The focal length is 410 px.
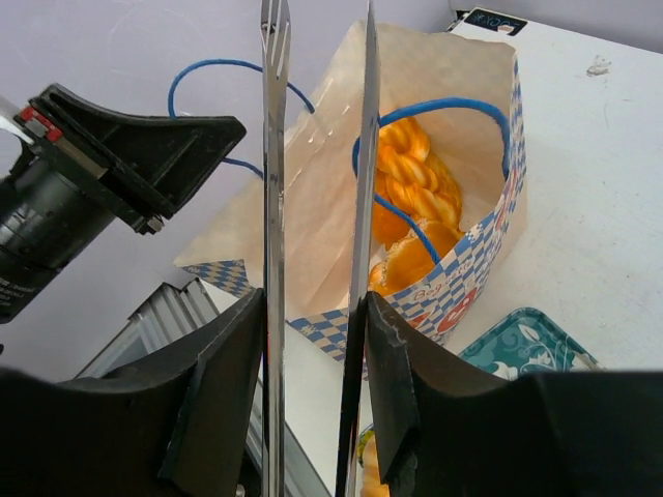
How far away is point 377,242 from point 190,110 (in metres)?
0.34

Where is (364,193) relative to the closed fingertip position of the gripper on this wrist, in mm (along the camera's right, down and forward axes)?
(18, -39, 0)

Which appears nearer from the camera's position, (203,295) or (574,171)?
(574,171)

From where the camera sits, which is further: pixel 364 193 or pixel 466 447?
pixel 364 193

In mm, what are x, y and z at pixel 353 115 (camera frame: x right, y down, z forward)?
(22, -141, 410)

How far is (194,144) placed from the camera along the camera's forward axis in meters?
0.28

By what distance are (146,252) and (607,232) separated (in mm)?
667

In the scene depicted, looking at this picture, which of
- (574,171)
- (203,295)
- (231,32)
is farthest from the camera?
(203,295)

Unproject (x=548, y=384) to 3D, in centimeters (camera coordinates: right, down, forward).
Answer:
(1.8, 1.1, 3.3)

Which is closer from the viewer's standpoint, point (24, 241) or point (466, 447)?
point (466, 447)

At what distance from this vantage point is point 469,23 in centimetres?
71.5

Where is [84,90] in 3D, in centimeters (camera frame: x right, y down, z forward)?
(-30.4, -20.2, 49.3)

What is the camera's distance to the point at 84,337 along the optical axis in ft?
2.31

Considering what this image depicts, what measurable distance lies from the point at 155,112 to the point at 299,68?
0.776ft

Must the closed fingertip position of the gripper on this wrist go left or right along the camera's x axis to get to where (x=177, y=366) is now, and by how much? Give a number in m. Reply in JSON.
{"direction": "left", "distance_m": 0.024}

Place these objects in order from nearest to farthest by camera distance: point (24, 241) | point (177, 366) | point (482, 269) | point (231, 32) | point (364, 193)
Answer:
1. point (177, 366)
2. point (364, 193)
3. point (24, 241)
4. point (482, 269)
5. point (231, 32)

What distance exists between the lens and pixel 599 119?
53.2 cm

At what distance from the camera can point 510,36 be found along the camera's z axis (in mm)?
660

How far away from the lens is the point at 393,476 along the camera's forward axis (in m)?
0.08

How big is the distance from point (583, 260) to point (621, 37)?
355 mm

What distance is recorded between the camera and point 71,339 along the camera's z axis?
2.269 ft

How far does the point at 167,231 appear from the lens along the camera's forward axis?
0.68 metres

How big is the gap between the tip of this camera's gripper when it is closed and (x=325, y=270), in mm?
361

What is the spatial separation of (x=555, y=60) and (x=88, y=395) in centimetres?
73.2

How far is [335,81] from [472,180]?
0.22 m

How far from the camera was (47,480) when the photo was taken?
4.0 cm

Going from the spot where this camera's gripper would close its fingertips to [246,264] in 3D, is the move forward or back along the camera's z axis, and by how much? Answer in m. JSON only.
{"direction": "forward", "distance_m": 0.182}
